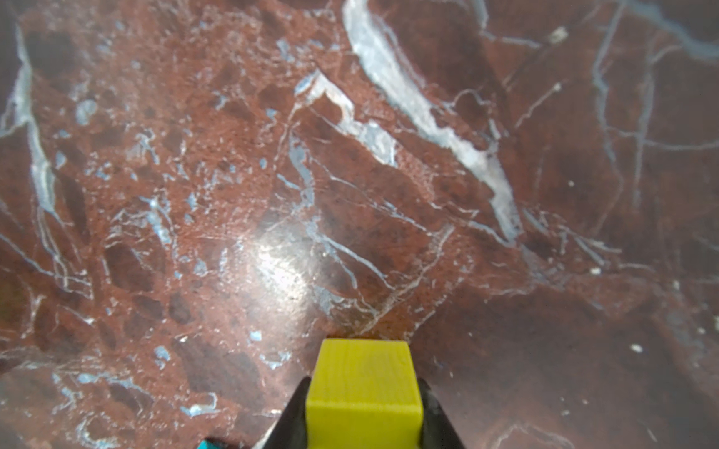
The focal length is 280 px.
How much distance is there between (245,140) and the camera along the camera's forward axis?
0.091m

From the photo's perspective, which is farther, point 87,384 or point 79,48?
point 87,384

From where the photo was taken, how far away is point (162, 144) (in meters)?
0.093

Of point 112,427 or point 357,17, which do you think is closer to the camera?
point 357,17

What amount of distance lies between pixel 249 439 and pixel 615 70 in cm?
17.1

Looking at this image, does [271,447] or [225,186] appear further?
[225,186]

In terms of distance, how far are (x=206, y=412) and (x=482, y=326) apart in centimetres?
10.9

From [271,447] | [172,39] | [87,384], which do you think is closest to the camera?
[271,447]

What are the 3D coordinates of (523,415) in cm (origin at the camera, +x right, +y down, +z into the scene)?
(6.0, 6.5, 10.1)

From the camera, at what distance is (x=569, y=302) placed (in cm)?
9.4

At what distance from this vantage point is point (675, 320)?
3.64 inches

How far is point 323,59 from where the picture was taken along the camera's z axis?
8.6 centimetres

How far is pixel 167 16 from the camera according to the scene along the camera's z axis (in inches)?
3.41

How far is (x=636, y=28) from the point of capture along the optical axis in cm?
8.0

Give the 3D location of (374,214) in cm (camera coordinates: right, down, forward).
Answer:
(0.5, -0.3, 9.3)

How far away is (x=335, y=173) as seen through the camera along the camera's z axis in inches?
3.59

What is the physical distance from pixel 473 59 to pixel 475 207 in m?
0.041

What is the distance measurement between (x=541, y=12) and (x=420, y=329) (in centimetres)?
9.7

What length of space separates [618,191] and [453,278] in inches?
2.19

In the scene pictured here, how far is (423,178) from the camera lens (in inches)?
3.54

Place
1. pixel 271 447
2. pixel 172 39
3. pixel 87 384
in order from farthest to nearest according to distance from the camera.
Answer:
pixel 87 384 > pixel 172 39 > pixel 271 447

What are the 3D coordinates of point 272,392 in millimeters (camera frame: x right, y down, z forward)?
(-33, 60, 106)

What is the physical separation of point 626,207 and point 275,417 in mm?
139
